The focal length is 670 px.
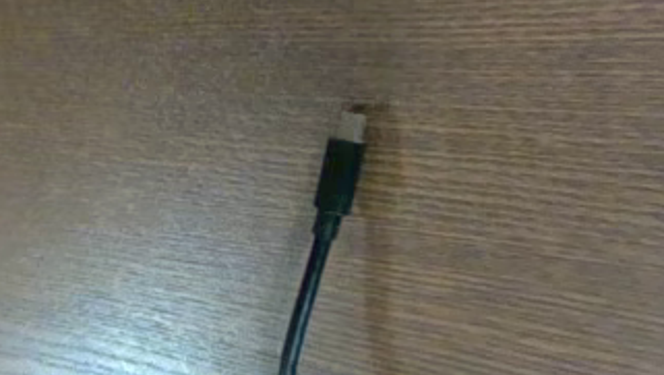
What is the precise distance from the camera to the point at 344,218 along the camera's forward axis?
0.182 meters

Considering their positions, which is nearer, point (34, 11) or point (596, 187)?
point (596, 187)

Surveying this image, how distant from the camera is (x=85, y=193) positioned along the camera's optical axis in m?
0.225

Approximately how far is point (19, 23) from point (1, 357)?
14.2cm

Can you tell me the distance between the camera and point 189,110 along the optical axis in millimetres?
198

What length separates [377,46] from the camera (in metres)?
0.169

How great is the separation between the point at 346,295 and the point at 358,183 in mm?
31

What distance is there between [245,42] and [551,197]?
0.088 metres

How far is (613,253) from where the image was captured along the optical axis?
0.155m

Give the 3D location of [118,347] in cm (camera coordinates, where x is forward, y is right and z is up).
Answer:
(23.1, -7.6, -5.7)

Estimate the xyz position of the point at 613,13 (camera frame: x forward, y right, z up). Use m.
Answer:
(0.147, 0.055, 0.035)

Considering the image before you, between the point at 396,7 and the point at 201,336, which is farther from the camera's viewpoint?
the point at 201,336

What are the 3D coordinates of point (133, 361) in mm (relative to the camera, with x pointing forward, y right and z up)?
(229, -70, -62)

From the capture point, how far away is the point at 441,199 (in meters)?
0.169

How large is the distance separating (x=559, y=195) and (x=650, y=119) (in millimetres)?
23

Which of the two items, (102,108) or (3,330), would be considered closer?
(102,108)

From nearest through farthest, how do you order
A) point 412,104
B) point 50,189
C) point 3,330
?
point 412,104
point 50,189
point 3,330

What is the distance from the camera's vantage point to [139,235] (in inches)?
8.53

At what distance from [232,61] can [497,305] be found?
0.094m

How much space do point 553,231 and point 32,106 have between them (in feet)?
0.580

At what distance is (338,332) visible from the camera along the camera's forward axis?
18.9 cm

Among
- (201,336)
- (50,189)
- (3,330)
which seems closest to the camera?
(201,336)

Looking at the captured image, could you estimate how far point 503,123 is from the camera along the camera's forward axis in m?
0.159
